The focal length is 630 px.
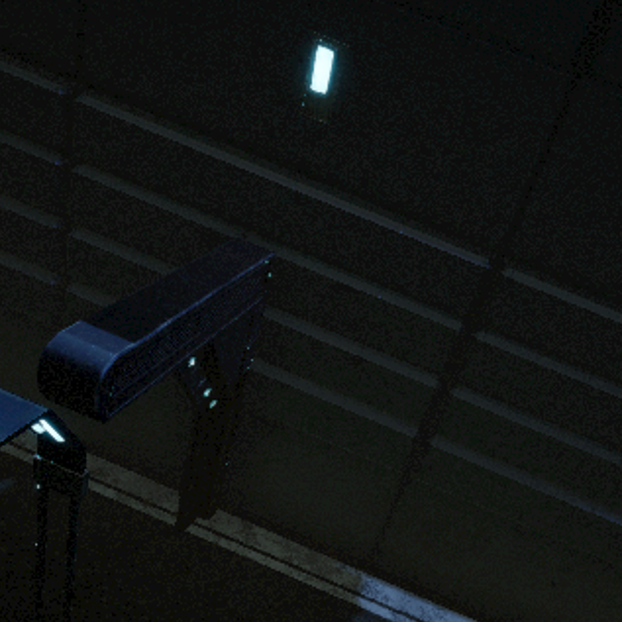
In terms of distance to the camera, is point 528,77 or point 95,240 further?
point 95,240

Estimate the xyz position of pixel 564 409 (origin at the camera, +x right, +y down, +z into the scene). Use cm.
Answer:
(344, 133, 799)

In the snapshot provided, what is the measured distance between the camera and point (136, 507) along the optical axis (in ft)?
35.3

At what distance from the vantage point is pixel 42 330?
11.2 m

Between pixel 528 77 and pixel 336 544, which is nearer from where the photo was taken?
pixel 528 77

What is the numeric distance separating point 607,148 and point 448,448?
15.0ft

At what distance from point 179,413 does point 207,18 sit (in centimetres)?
584

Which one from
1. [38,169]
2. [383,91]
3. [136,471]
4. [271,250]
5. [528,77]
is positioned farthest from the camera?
[136,471]

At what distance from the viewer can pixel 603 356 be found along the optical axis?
24.8 ft

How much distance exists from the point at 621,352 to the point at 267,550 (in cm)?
655

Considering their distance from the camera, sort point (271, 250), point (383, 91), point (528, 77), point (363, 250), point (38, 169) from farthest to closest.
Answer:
point (38, 169), point (271, 250), point (363, 250), point (383, 91), point (528, 77)

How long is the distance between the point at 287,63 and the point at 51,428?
549 cm

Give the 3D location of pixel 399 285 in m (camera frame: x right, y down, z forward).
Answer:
(1.20, -0.32, 8.28)

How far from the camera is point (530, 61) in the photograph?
699 cm

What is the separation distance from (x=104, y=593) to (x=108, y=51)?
7330 mm

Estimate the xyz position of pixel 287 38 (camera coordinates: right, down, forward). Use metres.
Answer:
(-0.20, -3.19, 7.96)

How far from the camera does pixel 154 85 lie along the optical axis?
8.83 meters

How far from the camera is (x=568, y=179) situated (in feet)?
23.7

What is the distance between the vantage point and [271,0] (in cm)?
788

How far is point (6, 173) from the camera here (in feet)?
32.6

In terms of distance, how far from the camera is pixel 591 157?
23.1 ft

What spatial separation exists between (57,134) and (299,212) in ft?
11.5

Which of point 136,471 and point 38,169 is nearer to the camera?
point 38,169
